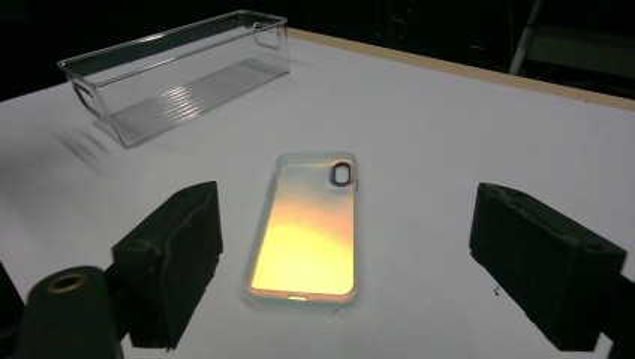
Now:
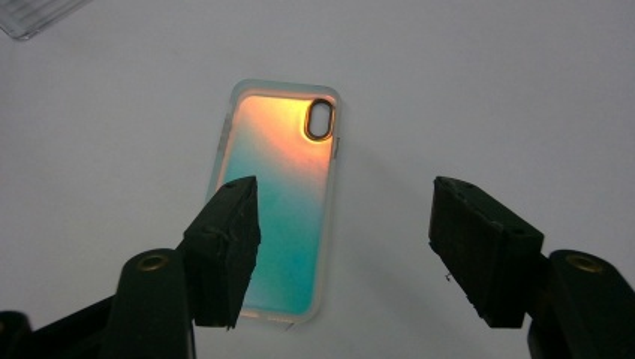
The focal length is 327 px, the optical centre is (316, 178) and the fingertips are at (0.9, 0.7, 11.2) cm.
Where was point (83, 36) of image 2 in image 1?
[171, 143]
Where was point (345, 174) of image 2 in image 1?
[367, 212]
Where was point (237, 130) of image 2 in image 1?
[279, 186]
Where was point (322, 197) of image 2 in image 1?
[348, 222]
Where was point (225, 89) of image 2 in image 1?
[271, 163]
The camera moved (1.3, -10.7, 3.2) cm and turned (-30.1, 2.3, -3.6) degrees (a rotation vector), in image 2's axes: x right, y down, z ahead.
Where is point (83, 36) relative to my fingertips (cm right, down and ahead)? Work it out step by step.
Same point in image 1: (171, 143)
Lens distortion: small
With the camera's turn undone = (171, 143) rotated by (30.1, -2.3, 3.6) degrees = (126, -78)
Shift in y = -78 - 36 = -114 px
Pixels from centre = -78 - 178 = -256 px
Depth = (focal length * move down - pixels from centre * move ahead) / shift = (327 * (-10.7) - (-256) * 3.2) / (-114) = (-3498.9 - (-819.2)) / (-114) = -2679.7 / (-114) = 23.5 cm
Right of the camera: about -17.0 cm
Down from the camera: about -10.4 cm
Offset = (right, down, depth) - fingertips = (-17.0, -10.4, 23.5) - (0.9, 0.7, 11.2) = (-17.9, -11.1, 12.3) cm
Would the fingertips close on that exact spot? no
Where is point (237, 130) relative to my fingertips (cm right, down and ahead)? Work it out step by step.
Same point in image 1: (279, 186)
Lens distortion: small
With the camera's turn undone = (279, 186) rotated by (30.1, -2.3, 3.6) degrees = (265, -5)
Shift in y = -5 - 130 = -135 px
Pixels from centre = -5 - 178 = -183 px
Depth = (focal length * move down - pixels from centre * move ahead) / shift = (327 * (-10.7) - (-183) * 3.2) / (-135) = (-3498.9 - (-585.6)) / (-135) = -2913.3 / (-135) = 21.6 cm
Right of the camera = (x - centre x) * depth / focal length = (237 - 316) * 21.6 / 327 = -5.2 cm
Down from the camera = (y - centre y) * depth / focal length = (130 - 178) * 21.6 / 327 = -3.2 cm
Offset = (right, down, depth) - fingertips = (-5.2, -3.2, 21.6) - (0.9, 0.7, 11.2) = (-6.1, -3.9, 10.4) cm
Would the fingertips close on that exact spot? no
